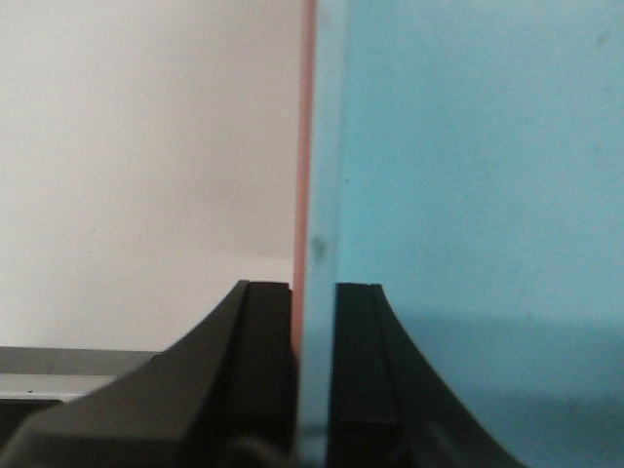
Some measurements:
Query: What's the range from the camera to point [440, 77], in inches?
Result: 7.2 in
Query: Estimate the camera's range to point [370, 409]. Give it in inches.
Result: 2.7 in
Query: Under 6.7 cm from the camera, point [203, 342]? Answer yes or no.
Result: no
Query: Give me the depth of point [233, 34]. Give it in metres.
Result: 0.263 m
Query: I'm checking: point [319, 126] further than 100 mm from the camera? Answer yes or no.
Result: no
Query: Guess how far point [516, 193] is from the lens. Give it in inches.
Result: 7.0 in
